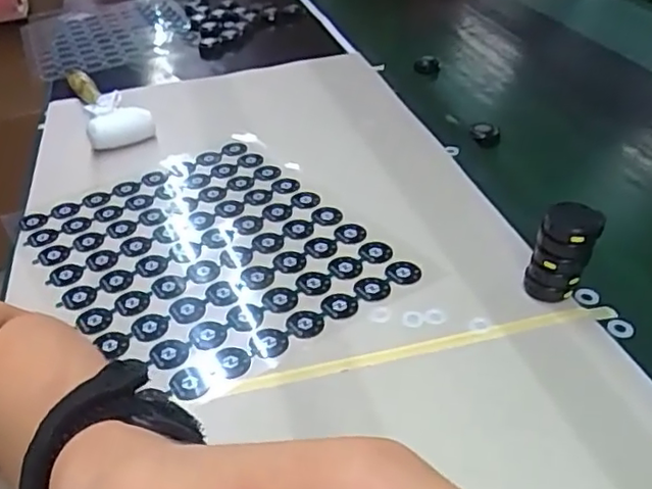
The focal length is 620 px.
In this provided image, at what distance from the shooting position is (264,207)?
50.0 cm

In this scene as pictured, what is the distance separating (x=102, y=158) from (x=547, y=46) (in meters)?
0.586

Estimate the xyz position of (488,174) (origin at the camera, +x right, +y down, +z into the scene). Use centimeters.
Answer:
(14.4, -6.2, 57.7)

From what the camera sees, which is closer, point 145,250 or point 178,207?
point 145,250

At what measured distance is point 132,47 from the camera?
2.849 feet

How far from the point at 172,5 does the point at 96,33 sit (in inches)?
5.37

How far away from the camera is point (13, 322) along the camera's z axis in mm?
277

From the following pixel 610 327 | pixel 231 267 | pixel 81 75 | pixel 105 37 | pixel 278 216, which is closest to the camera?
pixel 610 327

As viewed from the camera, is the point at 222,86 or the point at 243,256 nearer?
the point at 243,256

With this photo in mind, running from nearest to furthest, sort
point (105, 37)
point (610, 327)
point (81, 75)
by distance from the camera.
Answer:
point (610, 327)
point (81, 75)
point (105, 37)

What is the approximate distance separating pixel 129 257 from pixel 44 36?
2.047 ft

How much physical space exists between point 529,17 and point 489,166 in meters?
0.428

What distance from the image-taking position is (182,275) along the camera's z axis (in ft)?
1.445

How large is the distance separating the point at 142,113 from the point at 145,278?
241mm

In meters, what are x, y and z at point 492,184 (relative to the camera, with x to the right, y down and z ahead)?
(0.146, -0.053, 0.572)

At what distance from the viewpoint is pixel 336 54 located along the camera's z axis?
77.6 centimetres

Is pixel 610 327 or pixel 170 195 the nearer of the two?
pixel 610 327

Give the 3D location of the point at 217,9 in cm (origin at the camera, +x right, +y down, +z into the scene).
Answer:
(-16.6, -35.0, 93.2)

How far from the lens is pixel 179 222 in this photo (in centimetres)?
49.3

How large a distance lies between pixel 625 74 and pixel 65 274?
617 millimetres

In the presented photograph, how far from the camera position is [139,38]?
2.966ft

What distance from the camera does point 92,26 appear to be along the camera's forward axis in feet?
3.172

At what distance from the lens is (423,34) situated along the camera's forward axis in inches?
60.93
